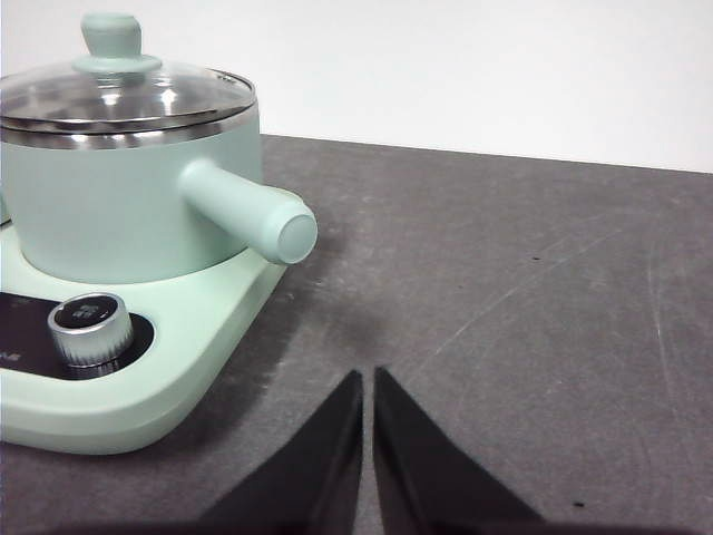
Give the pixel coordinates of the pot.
(x=123, y=205)

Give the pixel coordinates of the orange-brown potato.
not in frame

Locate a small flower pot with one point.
no small flower pot in this image

